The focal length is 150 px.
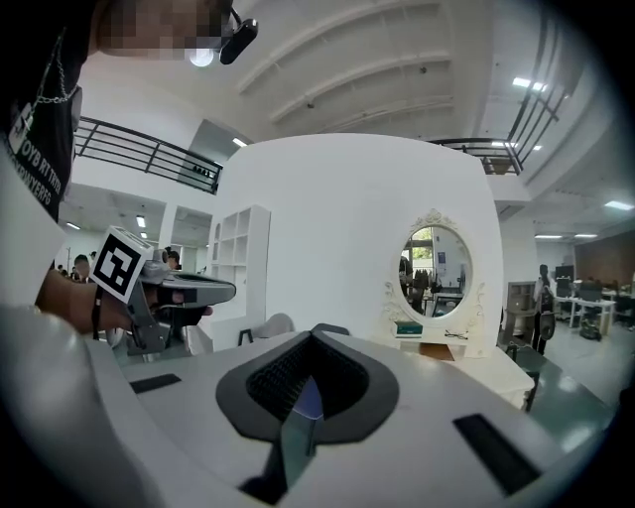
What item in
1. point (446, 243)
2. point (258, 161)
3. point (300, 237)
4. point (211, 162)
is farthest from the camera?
point (211, 162)

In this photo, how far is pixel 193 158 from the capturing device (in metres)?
2.721

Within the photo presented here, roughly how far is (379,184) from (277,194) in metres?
1.124

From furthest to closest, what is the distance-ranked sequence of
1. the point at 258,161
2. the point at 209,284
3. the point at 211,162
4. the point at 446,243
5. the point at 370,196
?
the point at 211,162 → the point at 258,161 → the point at 370,196 → the point at 446,243 → the point at 209,284

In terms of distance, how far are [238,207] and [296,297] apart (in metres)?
1.679

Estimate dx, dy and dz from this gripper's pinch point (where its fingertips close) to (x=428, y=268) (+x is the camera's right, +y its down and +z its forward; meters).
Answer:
(0.746, 0.027, 0.723)

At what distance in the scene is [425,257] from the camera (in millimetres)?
845

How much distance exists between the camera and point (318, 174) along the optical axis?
1.360 metres

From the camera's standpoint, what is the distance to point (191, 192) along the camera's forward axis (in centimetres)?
243.8

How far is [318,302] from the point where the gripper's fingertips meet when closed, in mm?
1160

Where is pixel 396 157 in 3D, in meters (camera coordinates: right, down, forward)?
(0.657, -0.784, 0.976)

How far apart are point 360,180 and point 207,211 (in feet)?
10.077

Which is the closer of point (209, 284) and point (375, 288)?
point (209, 284)

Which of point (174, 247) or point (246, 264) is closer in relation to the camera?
point (246, 264)

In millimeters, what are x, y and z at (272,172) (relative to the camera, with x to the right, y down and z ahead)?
(-537, -1098, 1778)

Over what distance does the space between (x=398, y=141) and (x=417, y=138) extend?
3.899 m

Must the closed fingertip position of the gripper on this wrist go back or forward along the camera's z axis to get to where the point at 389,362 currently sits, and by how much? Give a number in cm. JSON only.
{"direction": "back", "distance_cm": 4.4}

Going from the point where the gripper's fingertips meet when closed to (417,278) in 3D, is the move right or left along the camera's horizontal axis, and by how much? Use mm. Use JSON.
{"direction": "right", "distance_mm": 682}

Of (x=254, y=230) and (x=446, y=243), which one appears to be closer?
(x=446, y=243)

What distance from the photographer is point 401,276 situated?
2.976 ft

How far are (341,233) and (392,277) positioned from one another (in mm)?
503

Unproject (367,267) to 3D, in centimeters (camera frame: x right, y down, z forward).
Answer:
(38.6, 8.1, 103.3)

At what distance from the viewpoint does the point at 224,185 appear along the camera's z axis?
2.610 metres

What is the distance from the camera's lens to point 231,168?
8.461 feet

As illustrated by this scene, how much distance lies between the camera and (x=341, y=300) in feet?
3.650

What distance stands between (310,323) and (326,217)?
931 mm

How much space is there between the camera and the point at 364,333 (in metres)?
0.987
